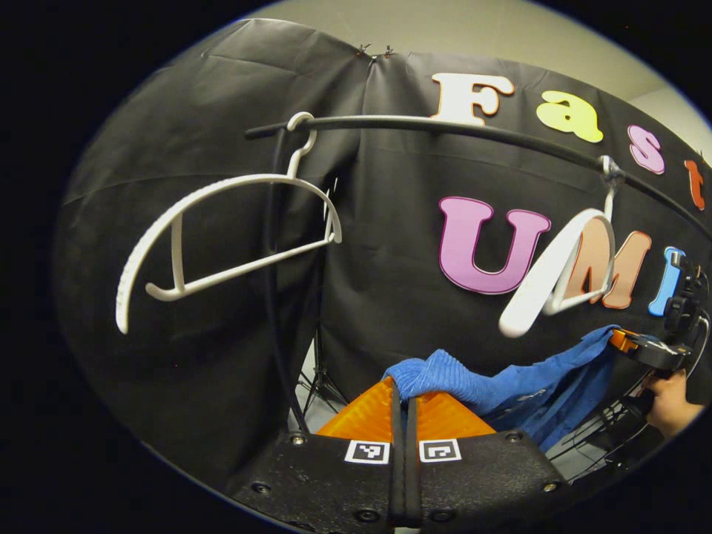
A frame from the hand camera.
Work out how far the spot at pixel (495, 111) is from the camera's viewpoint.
48.9 cm
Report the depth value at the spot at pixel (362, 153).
68.2 cm
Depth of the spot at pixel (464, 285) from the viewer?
59.4 cm
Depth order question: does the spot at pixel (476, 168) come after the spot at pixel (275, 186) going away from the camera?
Yep
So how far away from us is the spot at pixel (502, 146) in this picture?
49.6 cm
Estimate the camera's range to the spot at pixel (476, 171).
54.0 cm
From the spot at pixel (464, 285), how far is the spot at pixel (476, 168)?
37.5 cm
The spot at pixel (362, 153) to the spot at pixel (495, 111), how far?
46.1 cm
